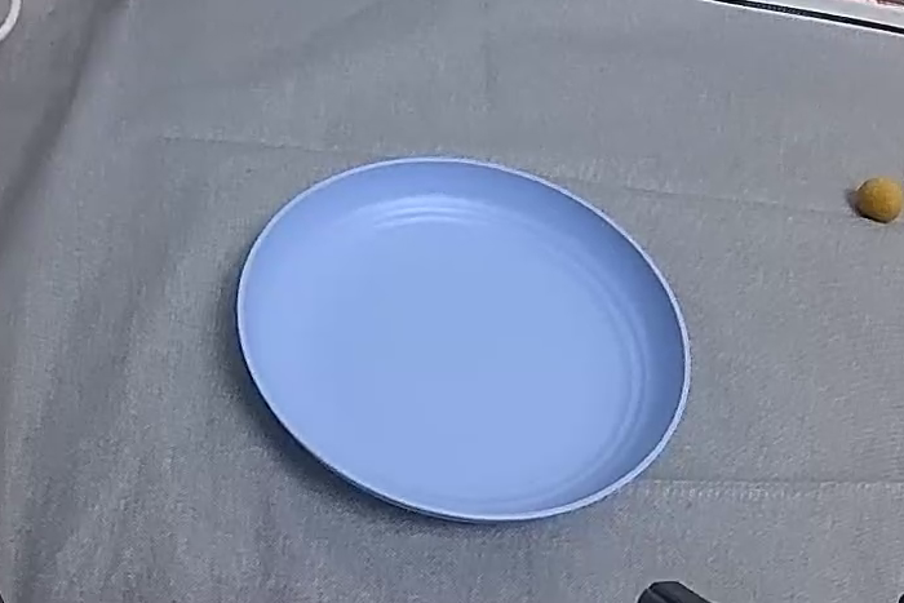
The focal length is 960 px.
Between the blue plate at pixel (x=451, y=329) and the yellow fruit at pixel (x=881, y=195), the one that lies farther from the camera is the yellow fruit.
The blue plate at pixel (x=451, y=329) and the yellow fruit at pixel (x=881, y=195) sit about 11.2 inches from each other.
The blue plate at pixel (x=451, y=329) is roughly 7.6 inches across.
